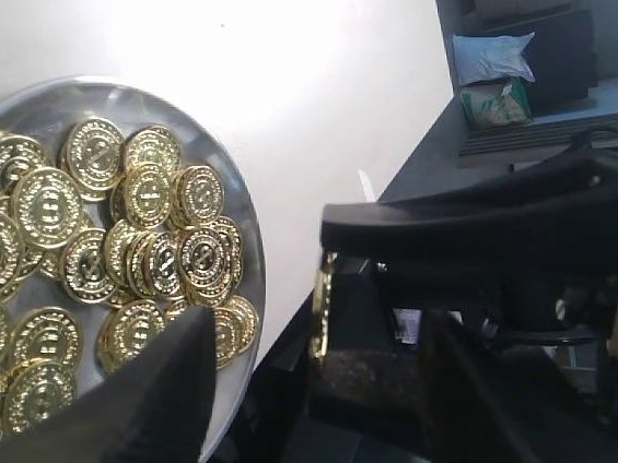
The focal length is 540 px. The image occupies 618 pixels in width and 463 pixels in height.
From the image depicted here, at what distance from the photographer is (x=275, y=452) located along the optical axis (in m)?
0.402

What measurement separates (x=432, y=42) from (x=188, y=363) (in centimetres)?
73.9

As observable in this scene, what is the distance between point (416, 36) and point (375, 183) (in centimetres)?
25.5

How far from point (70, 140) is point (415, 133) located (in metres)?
0.488

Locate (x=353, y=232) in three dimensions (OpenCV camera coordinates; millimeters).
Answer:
(10, 0, 117)

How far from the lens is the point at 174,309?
29.8 centimetres

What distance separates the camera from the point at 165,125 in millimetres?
290

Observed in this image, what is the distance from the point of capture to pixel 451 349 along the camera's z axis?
9.7 cm

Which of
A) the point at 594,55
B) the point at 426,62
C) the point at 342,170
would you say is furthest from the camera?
the point at 594,55

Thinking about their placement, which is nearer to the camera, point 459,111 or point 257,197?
point 257,197

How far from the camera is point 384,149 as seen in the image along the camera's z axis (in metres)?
0.576

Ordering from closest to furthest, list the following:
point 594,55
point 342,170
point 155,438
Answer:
point 155,438 → point 342,170 → point 594,55

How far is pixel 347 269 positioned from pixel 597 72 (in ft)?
12.362

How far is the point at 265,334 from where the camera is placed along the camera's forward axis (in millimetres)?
377

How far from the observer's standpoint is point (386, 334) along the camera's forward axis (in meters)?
0.494

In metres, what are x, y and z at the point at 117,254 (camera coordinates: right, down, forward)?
(-0.092, 0.011, 0.264)

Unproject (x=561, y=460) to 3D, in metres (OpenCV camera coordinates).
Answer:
(0.031, 0.028, 0.067)

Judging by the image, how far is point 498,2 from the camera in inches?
143.45

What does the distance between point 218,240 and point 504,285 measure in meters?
0.233

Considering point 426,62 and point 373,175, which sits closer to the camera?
point 373,175

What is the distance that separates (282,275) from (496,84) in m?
3.510

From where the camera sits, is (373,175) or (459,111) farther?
(459,111)

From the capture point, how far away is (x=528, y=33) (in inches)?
138.16
